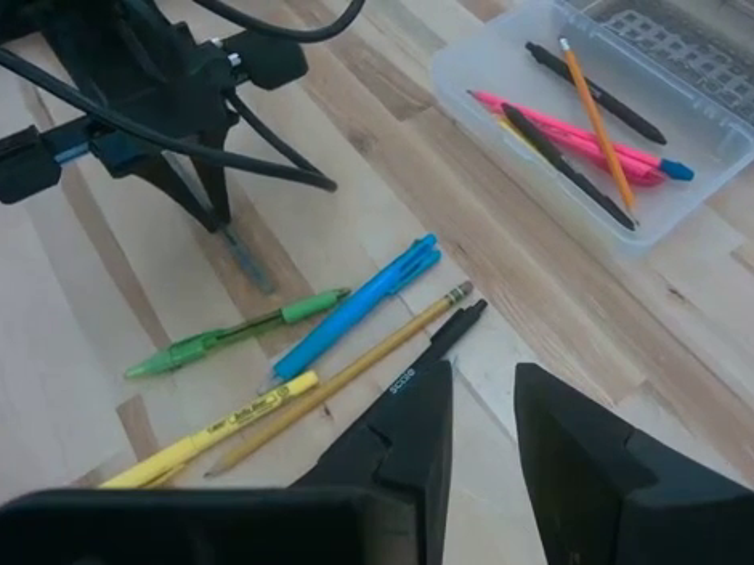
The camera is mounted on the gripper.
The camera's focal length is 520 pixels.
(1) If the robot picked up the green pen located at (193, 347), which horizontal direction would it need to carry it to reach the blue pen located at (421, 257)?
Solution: Right
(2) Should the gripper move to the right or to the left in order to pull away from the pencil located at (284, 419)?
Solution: Right
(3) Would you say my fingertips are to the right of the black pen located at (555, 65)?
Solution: Nope
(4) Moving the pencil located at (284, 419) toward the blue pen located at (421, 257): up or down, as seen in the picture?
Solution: Up
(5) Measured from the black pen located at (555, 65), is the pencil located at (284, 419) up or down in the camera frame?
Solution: Down
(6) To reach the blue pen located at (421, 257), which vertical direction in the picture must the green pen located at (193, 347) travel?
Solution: Up
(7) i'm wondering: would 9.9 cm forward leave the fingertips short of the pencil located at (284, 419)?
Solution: Yep
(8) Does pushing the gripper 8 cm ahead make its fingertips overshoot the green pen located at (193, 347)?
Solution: Nope
